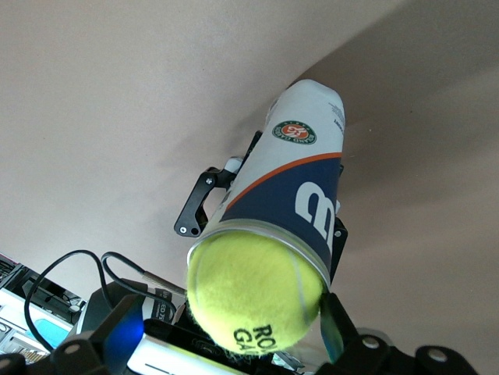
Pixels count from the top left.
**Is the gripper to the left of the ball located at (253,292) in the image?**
Yep.

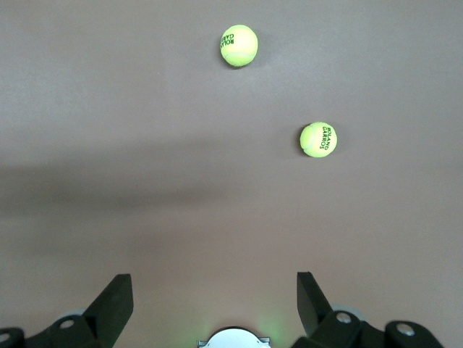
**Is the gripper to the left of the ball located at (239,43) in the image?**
Yep.

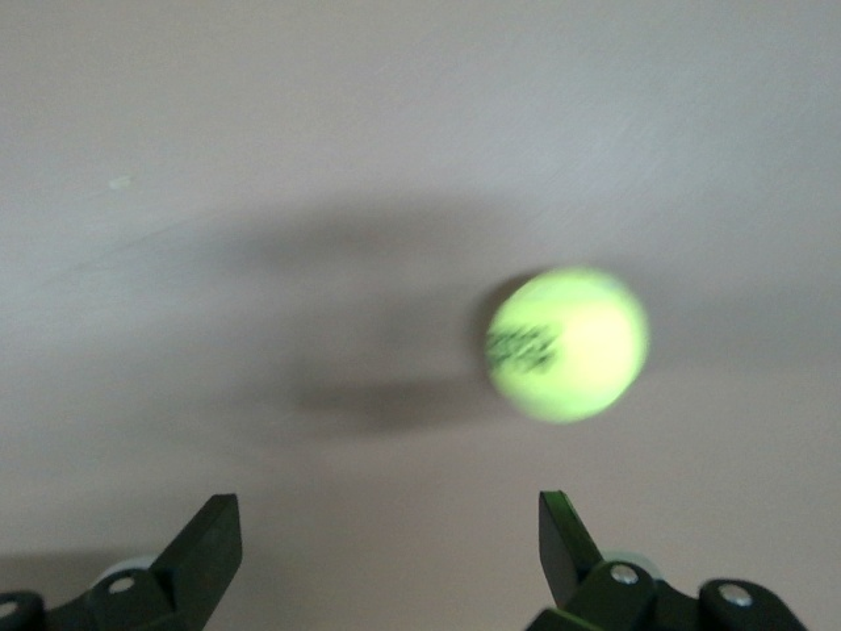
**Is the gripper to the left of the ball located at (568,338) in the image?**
Yep.

